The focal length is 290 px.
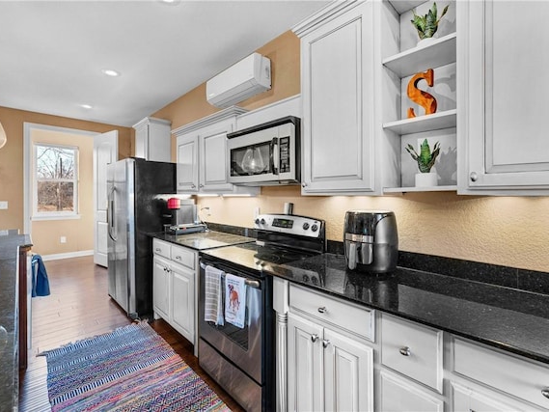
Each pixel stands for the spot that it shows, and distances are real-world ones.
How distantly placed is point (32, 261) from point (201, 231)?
1.49 m

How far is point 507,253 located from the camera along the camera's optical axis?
1.34 m

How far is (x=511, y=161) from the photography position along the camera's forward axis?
108 centimetres

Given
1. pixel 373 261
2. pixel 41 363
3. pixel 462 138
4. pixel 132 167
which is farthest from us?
pixel 132 167

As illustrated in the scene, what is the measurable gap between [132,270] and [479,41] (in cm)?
332

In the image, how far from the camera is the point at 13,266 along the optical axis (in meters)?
1.62

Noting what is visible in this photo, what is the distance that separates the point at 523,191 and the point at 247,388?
1748 millimetres

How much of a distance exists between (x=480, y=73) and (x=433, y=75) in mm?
452

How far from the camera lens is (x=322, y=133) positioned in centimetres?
176

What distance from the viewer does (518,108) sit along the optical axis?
3.48ft

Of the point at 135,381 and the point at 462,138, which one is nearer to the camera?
the point at 462,138

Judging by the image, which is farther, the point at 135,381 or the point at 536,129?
the point at 135,381

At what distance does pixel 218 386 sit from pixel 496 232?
1994 mm

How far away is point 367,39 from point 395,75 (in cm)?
25

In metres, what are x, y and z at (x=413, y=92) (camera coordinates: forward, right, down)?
(1.54, 0.73, -0.60)

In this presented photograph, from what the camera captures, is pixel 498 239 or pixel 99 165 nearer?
pixel 498 239

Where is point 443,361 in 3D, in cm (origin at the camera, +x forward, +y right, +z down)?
(101, 59, 54)

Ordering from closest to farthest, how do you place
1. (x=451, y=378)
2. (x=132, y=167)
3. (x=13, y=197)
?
(x=451, y=378) → (x=132, y=167) → (x=13, y=197)

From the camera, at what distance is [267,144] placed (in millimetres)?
2136

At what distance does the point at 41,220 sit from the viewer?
5.79m

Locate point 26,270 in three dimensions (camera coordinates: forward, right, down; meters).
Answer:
(2.24, -1.87, 0.49)

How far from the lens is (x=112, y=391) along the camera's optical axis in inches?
81.0

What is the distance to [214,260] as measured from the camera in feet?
6.85
